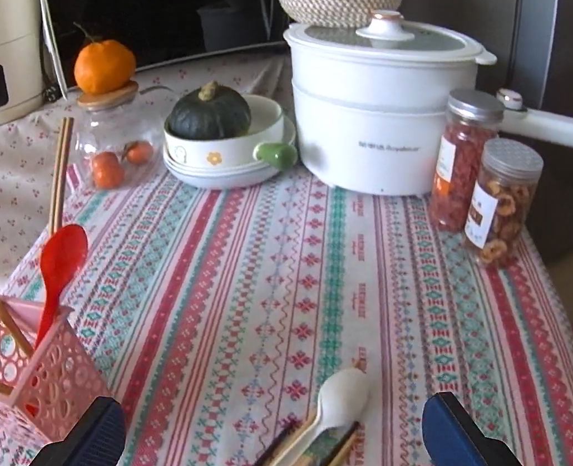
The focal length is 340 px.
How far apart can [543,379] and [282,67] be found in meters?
0.65

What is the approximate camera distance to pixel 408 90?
0.38 metres

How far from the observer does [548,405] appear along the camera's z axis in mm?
253

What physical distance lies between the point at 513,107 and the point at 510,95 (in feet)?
0.06

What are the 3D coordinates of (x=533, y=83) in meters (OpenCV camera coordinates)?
(0.365, -0.234, 0.507)

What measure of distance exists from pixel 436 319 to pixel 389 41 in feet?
1.00

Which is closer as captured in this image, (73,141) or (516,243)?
(516,243)

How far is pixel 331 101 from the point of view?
42.3cm

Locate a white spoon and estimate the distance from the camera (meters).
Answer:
[340,398], 0.261 meters

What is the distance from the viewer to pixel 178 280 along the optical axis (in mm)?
388

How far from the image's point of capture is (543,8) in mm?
437

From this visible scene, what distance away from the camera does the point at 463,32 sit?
0.60 metres

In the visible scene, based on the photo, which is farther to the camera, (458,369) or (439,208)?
(439,208)

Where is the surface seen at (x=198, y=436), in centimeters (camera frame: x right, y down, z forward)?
(-6.2, 14.2, 26.0)

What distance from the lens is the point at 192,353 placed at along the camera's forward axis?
12.59 inches

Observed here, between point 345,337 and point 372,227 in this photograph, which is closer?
point 345,337

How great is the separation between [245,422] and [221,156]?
0.980 ft

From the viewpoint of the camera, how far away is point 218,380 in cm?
30.0
